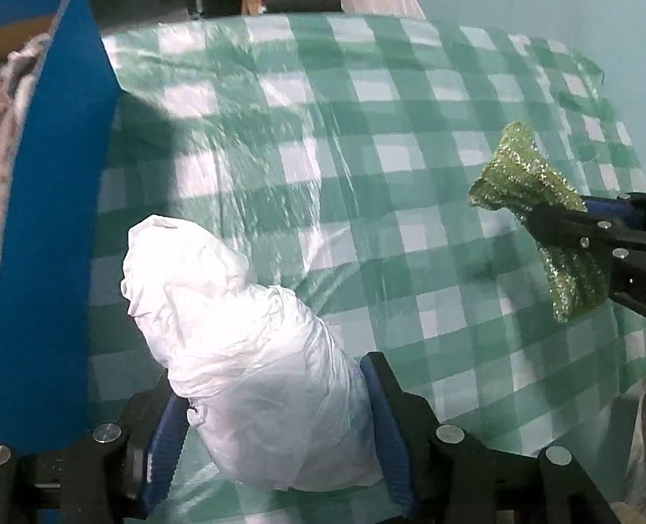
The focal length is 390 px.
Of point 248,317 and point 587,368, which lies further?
point 587,368

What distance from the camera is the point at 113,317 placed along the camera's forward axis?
205 millimetres

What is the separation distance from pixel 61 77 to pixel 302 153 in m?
0.157

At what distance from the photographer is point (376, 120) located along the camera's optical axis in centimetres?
26.8

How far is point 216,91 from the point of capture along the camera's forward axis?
0.244m

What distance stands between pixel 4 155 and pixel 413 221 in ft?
0.820

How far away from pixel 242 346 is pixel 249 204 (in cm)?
16.2

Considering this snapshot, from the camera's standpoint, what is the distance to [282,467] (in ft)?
0.279

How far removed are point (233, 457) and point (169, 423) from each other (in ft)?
0.057

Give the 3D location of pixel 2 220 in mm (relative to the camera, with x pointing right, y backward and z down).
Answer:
(-113, -103, -15)

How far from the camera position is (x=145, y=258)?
0.086 metres

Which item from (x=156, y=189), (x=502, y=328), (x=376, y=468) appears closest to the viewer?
(x=376, y=468)

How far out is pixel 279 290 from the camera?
0.099m

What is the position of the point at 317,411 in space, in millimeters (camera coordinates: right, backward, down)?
(-1, -90, 36)

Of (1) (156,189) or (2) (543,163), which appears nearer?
(2) (543,163)

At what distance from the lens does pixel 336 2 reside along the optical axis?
2.956ft

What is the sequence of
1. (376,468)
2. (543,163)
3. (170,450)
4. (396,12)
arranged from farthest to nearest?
(396,12)
(543,163)
(376,468)
(170,450)

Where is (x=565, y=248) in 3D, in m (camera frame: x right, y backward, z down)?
(0.125, -0.170, -0.007)

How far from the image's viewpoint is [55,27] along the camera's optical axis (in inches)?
4.68

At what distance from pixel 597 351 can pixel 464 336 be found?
0.159m

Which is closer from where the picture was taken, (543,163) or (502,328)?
(543,163)

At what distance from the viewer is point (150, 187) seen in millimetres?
224

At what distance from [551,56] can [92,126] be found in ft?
1.502
